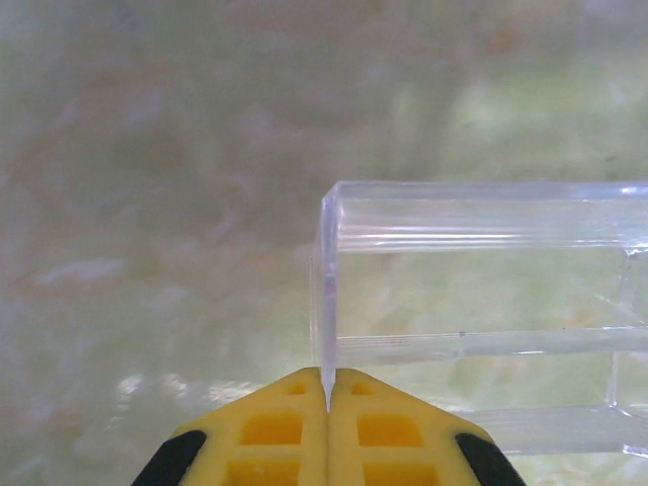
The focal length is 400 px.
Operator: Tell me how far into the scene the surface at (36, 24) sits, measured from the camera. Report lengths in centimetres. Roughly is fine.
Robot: 13 centimetres
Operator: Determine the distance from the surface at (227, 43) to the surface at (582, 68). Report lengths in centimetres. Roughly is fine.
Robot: 13 centimetres
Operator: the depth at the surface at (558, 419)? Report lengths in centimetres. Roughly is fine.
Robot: 17 centimetres
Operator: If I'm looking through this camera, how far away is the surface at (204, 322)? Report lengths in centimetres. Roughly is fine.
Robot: 15 centimetres
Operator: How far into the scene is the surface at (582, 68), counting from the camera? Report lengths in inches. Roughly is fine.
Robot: 6 inches
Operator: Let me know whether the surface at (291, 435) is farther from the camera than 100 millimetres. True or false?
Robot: false
